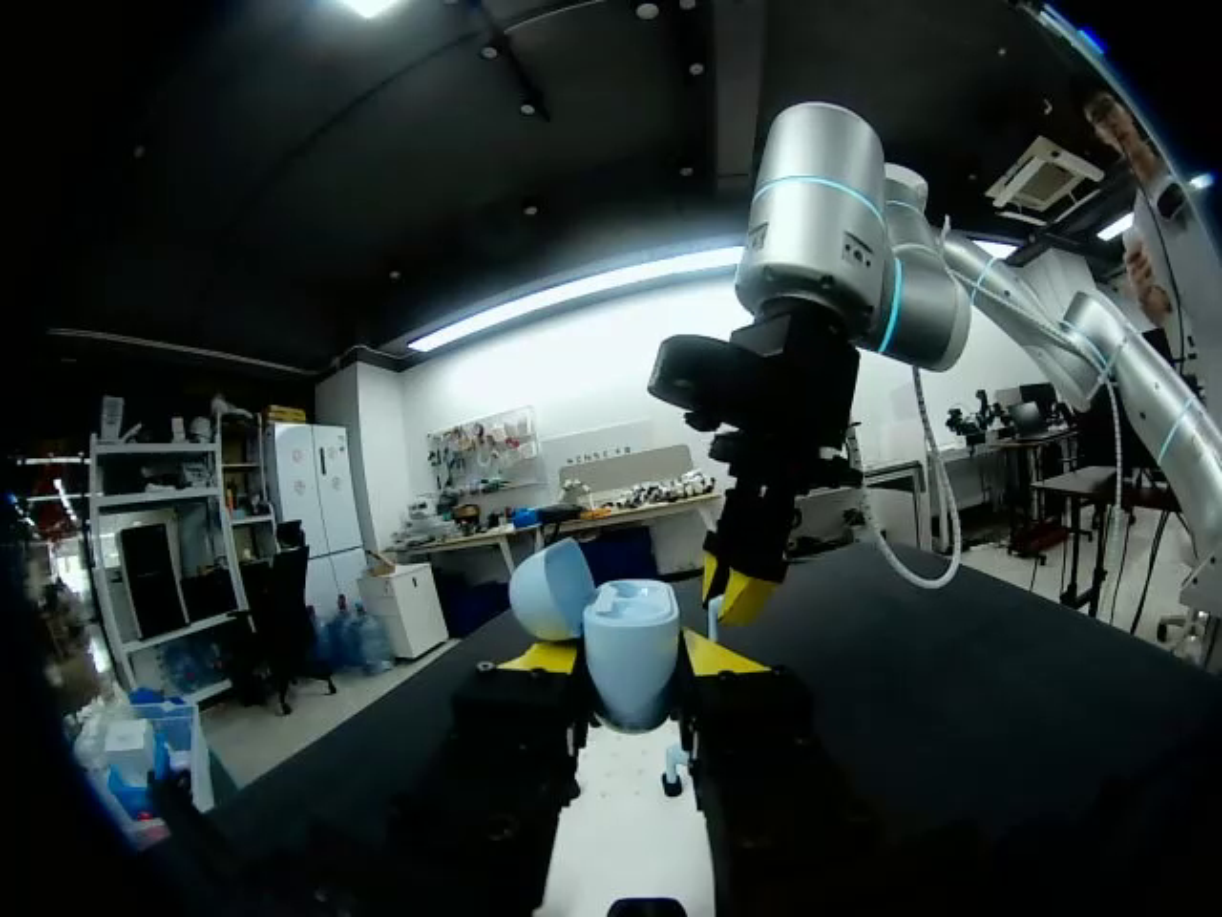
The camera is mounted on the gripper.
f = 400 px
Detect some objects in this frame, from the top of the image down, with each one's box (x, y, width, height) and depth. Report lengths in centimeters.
white refrigerator: [265, 424, 102, 193], 245.3 cm
white cabinet: [359, 564, 90, 95], 227.2 cm
large water bottle: [327, 594, 26, 77], 203.3 cm
large water bottle: [355, 602, 38, 72], 205.5 cm
large water bottle: [307, 606, 29, 61], 193.2 cm

